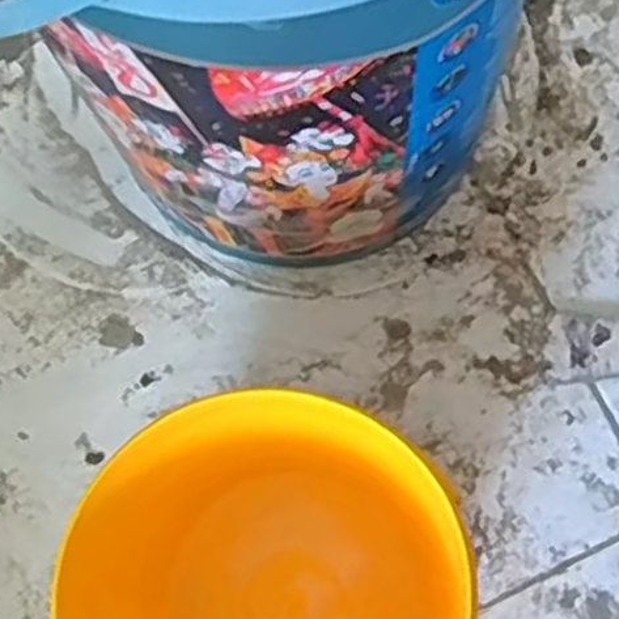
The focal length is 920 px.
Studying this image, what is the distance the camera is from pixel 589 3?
68.4 cm

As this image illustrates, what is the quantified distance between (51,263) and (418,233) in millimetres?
250

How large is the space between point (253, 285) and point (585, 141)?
0.828 ft

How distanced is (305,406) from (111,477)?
0.311 feet

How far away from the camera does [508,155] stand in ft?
2.148

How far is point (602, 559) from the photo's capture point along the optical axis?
566mm

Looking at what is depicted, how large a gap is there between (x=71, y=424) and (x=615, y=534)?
36.0 centimetres

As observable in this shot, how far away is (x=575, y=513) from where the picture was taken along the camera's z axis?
0.577m

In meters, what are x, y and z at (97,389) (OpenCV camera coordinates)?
(-0.139, 0.053, 0.615)

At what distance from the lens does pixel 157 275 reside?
641mm

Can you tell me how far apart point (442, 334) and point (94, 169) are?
0.268 metres

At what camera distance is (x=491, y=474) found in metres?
0.587

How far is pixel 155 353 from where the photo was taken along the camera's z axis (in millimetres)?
624

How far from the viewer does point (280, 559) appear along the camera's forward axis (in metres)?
0.542

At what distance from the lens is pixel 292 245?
1.943 feet

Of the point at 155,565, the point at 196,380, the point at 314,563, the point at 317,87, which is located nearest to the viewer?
the point at 317,87

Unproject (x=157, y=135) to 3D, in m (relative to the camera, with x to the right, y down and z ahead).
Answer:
(-0.074, -0.085, 0.474)

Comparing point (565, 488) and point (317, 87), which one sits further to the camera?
point (565, 488)

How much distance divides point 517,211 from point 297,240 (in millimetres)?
164

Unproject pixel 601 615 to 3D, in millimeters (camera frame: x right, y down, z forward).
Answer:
(183, 192, 555)

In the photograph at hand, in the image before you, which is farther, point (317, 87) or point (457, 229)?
point (457, 229)

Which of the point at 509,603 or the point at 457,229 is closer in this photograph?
the point at 509,603

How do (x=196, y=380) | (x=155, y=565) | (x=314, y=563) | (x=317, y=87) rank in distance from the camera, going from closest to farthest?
(x=317, y=87)
(x=155, y=565)
(x=314, y=563)
(x=196, y=380)
